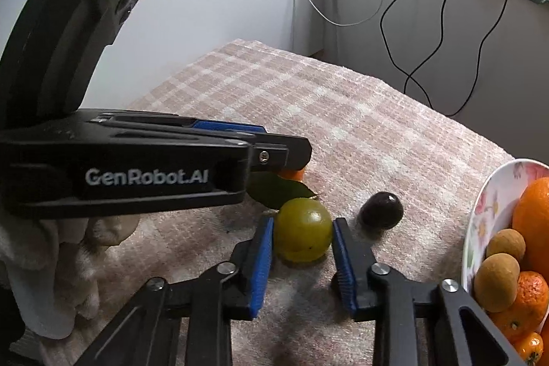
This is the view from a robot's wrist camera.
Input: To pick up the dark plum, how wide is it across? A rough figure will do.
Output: 3 centimetres
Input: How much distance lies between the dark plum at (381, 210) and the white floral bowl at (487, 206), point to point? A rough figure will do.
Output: 7 centimetres
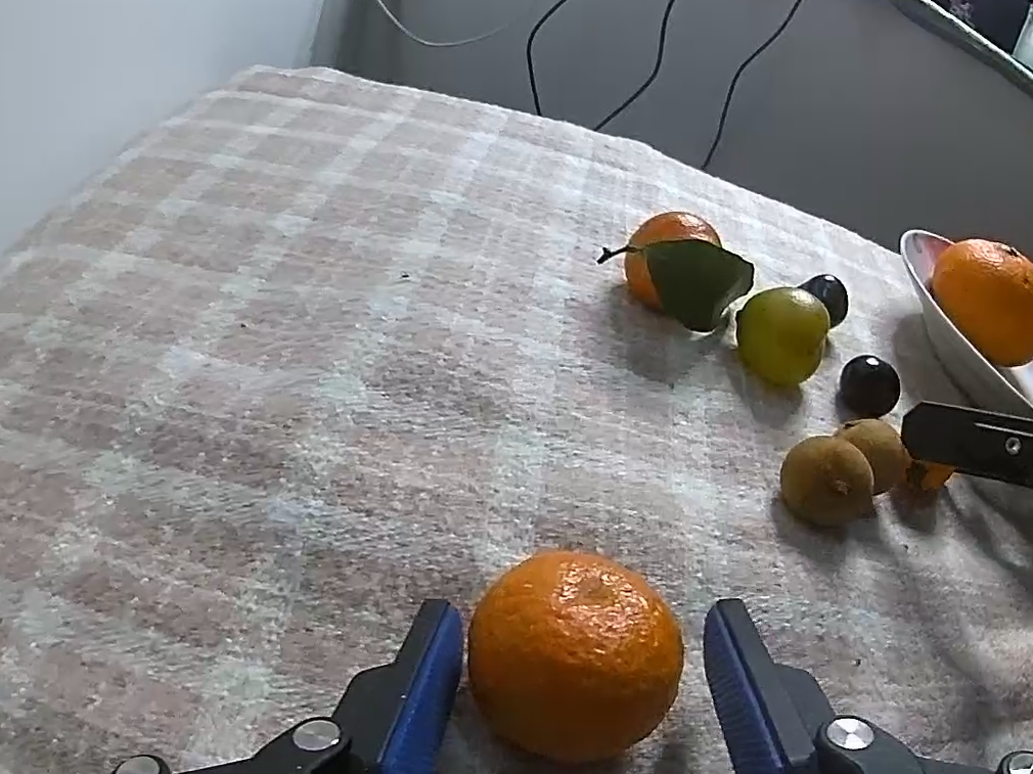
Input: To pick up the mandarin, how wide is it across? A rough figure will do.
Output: 4 centimetres
